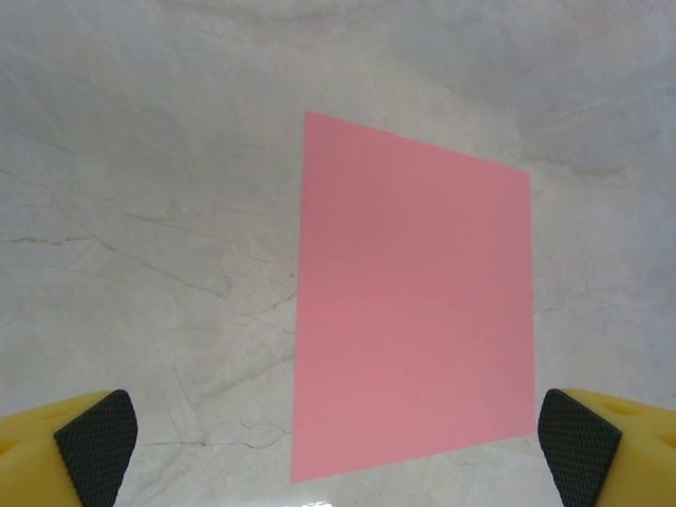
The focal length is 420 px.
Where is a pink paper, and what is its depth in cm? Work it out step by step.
Position in the image: (414, 342)
Endpoints: (413, 458), (424, 144)
Size in the image = √((424 - 413)² + (458 - 144)²) = 314 px
Real size ≈ 19.6 cm
Depth = focal length × real size / size in the image = 420 × 19.6 / 314 = 26.2 cm
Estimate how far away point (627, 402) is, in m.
0.08
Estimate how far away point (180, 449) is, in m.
0.18
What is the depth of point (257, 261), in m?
0.21
